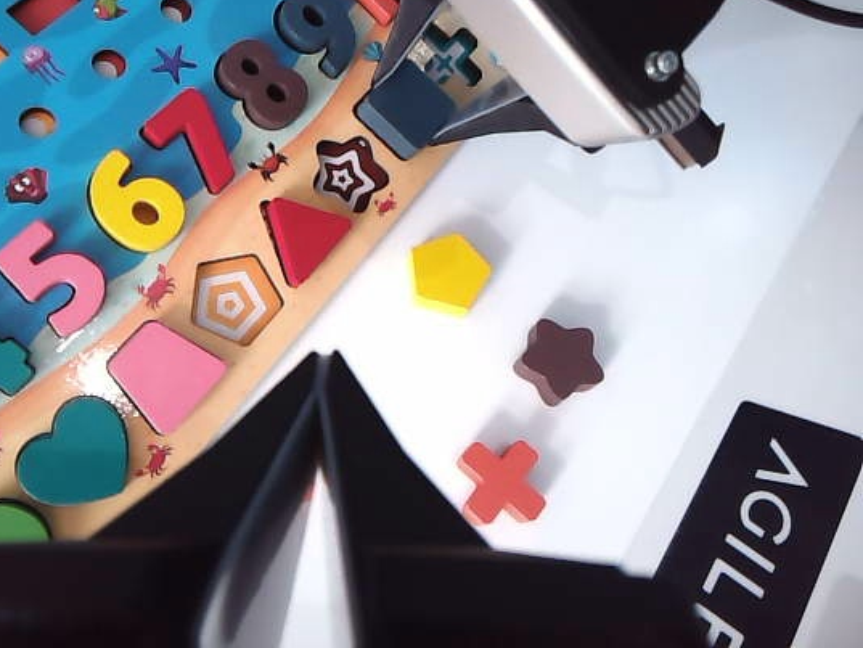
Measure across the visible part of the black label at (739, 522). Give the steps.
True size: about 5.5 cm
Edges: (691, 503), (825, 557)
Apparent size = sqrt((825 - 691)^2 + (557 - 503)^2) = 144 px
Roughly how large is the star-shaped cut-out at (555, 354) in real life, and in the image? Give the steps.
True size: about 3.3 cm
Edges: (530, 329), (589, 388)
Apparent size = sqrt((589 - 530)^2 + (388 - 329)^2) = 83 px
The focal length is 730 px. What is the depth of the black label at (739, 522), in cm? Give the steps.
Depth = focal length * true size / apparent size = 730 * 5.5 / 144 = 27.9 cm
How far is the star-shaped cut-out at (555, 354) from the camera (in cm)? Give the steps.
Depth = focal length * true size / apparent size = 730 * 3.3 / 83 = 29.0 cm
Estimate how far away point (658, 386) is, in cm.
31.2
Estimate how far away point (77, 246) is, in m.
0.270
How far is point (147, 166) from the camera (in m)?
0.285
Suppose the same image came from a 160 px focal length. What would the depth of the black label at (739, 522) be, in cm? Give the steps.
Depth = focal length * true size / apparent size = 160 * 5.5 / 144 = 6.1 cm
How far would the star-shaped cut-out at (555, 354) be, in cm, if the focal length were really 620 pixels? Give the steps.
Depth = focal length * true size / apparent size = 620 * 3.3 / 83 = 24.7 cm
